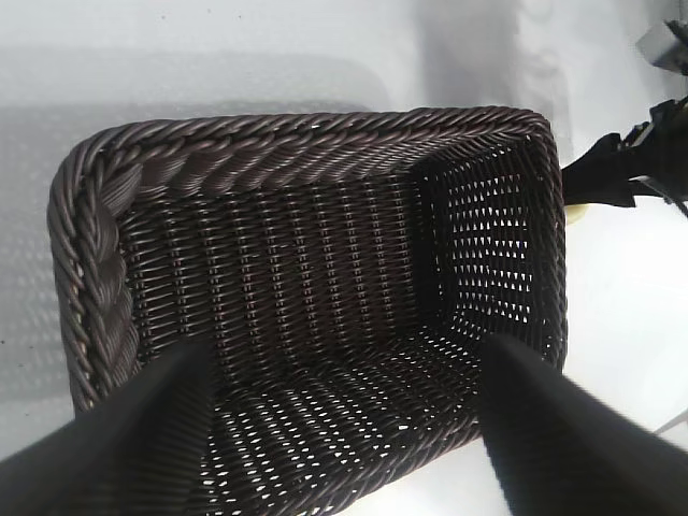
Depth reading at the spot at pixel [603, 312] in cm?
approx. 54.8 cm
Tell me how far into the scene the spot at pixel [381, 383] sits, measured from the camera. Report lengths in cm.
approx. 34.1 cm
Estimate, in the real 3D scene, the distance from the spot at pixel [582, 30] to the spot at pixel [148, 315]. Report lengths in cm.
approx. 44.7 cm
From where this photo was taken, how far away is the spot at pixel [203, 215] in cm?
approx. 31.7 cm
